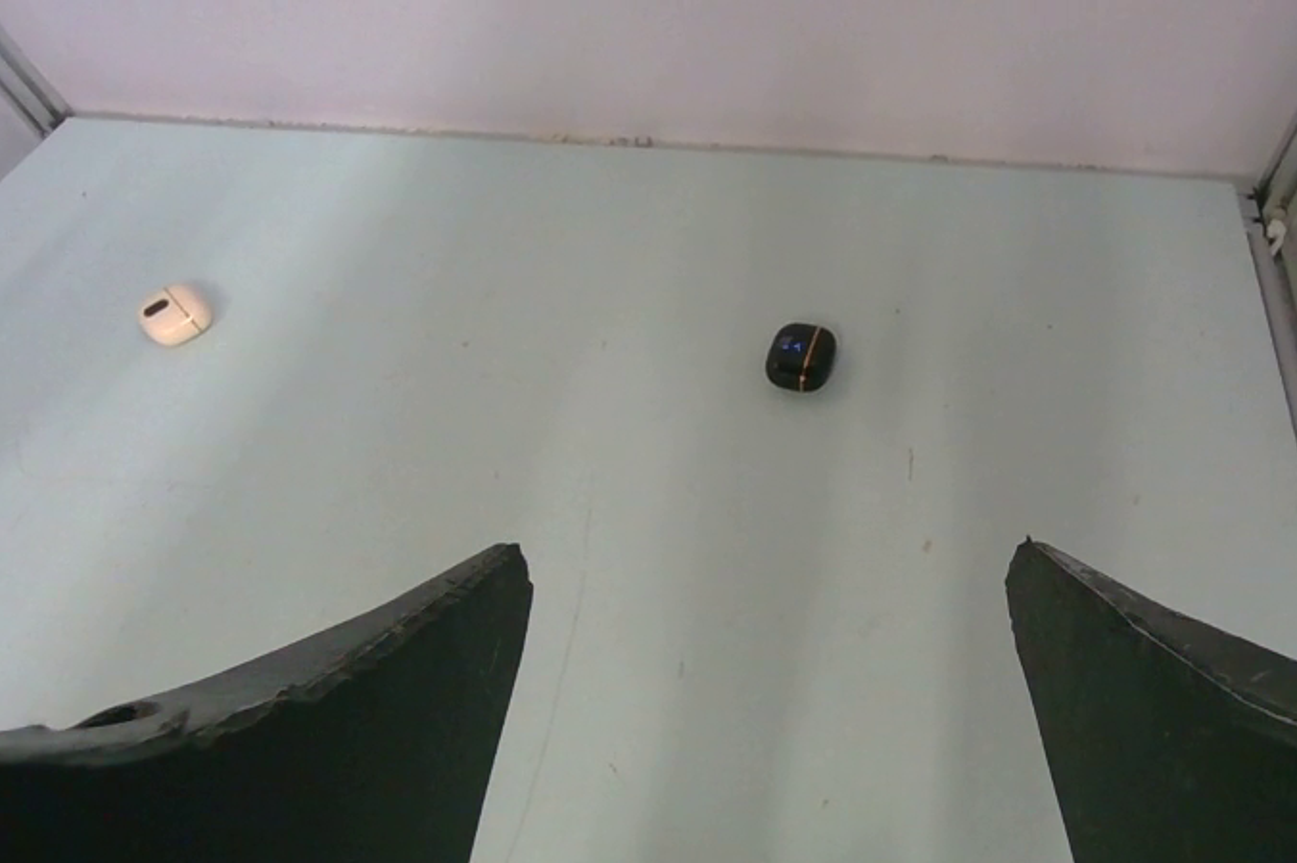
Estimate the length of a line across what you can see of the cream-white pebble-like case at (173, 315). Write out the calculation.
Real size ≈ 4.4 cm
Edge pixels: (148, 333), (200, 298)
Apparent size = √((200 - 148)² + (333 - 298)²) = 63 px
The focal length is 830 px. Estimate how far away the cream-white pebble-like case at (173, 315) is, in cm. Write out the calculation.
Distance from the camera = focal length · real size / apparent size = 830 · 4.4 / 63 = 58.0 cm
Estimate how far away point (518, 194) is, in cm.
70.8
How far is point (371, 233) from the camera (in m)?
0.69
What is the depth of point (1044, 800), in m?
0.41
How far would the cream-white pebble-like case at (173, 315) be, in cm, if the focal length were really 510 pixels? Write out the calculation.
Distance from the camera = focal length · real size / apparent size = 510 · 4.4 / 63 = 35.6 cm
